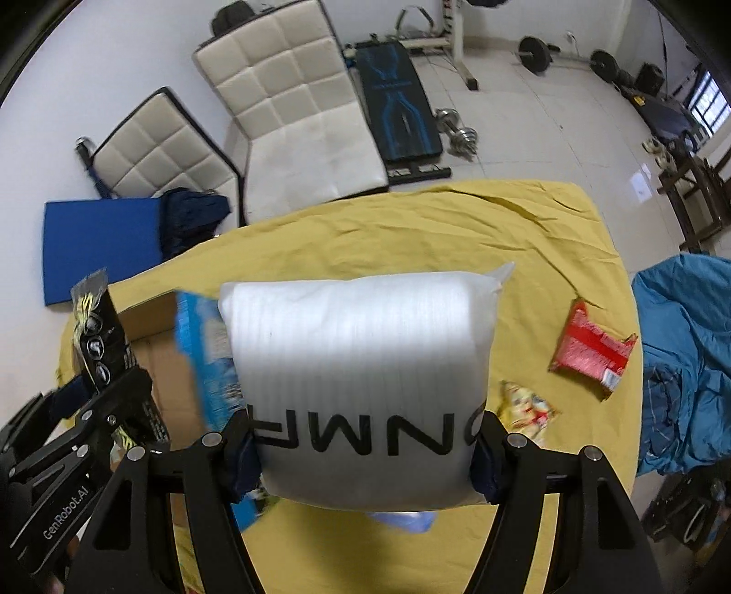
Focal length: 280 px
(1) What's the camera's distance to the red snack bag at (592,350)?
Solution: roughly 8.6 inches
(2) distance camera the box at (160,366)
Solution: roughly 13.6 inches
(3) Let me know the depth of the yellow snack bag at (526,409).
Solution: roughly 8.9 inches
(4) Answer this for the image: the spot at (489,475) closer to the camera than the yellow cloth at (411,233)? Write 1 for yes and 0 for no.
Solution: 1
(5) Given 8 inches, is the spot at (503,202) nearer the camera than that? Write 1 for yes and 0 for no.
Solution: 0
